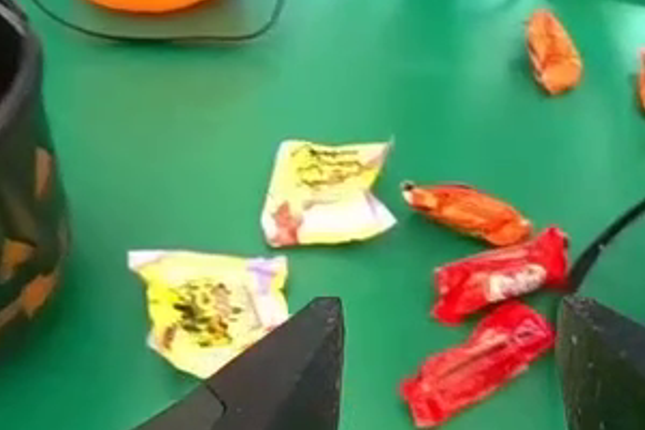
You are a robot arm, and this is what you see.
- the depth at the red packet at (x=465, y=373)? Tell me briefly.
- About 32.7 centimeters from the camera.
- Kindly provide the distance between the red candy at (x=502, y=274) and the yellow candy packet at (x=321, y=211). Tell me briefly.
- Roughly 10.3 centimeters.
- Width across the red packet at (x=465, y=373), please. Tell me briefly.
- Around 2.7 centimeters across.
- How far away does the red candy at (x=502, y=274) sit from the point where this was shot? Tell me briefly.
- Maybe 36.1 centimeters.
